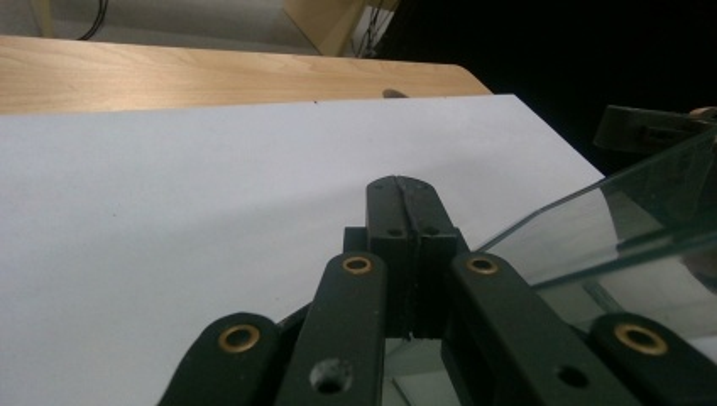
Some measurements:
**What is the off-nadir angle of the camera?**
Roughly 49 degrees

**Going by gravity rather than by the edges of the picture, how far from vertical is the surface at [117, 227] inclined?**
Roughly 89 degrees

